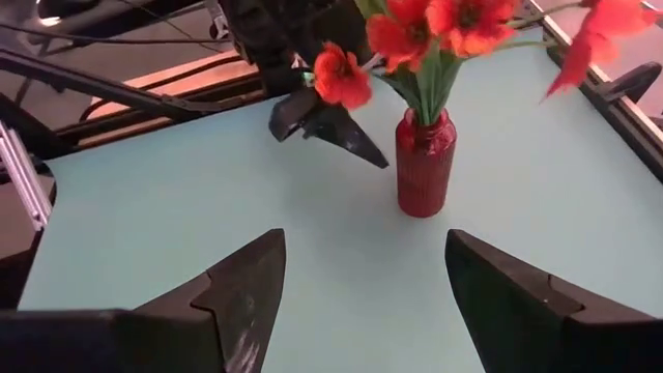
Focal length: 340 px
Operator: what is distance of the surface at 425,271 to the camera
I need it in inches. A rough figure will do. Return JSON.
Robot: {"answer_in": 13}
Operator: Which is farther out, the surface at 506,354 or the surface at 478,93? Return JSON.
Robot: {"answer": "surface at 478,93"}
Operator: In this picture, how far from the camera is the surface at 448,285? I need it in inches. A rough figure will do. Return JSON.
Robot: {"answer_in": 13}
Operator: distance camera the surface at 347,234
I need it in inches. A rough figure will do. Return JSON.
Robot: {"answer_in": 15}
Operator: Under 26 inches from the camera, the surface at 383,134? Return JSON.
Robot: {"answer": true}
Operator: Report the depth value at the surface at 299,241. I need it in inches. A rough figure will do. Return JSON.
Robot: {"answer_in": 15}
